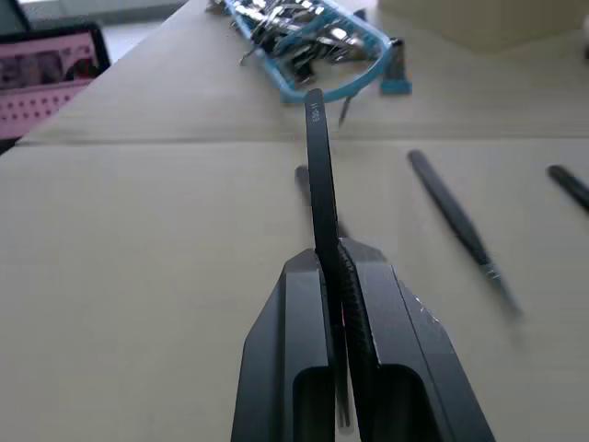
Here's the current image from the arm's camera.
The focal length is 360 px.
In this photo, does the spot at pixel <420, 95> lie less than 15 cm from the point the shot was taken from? nope
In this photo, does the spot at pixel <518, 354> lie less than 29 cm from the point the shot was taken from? yep
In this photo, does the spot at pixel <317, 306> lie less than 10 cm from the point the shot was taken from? yep
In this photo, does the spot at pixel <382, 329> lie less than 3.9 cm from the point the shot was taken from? nope
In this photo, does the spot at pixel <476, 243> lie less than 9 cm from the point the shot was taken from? nope
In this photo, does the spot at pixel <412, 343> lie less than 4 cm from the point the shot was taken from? nope
